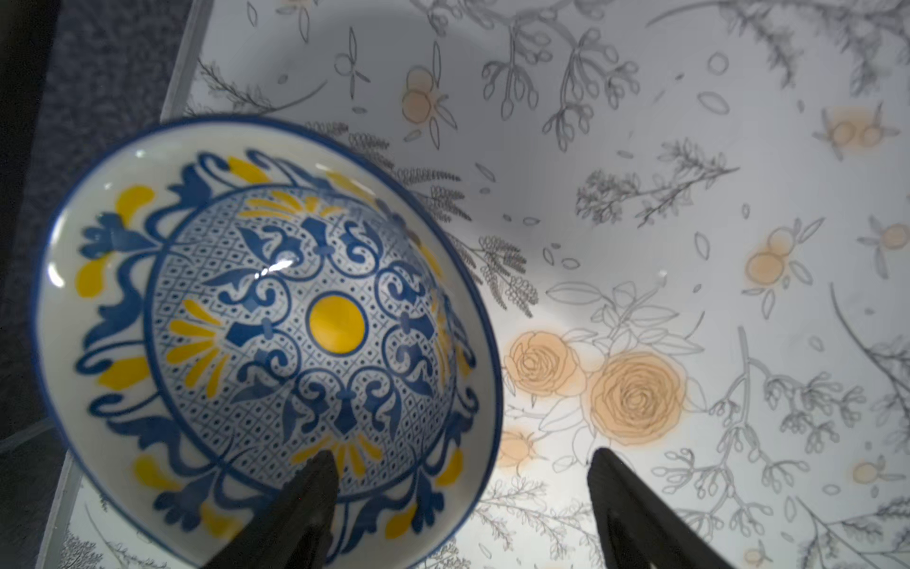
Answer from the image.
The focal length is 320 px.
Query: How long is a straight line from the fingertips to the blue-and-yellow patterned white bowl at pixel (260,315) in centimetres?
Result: ~9.0cm.
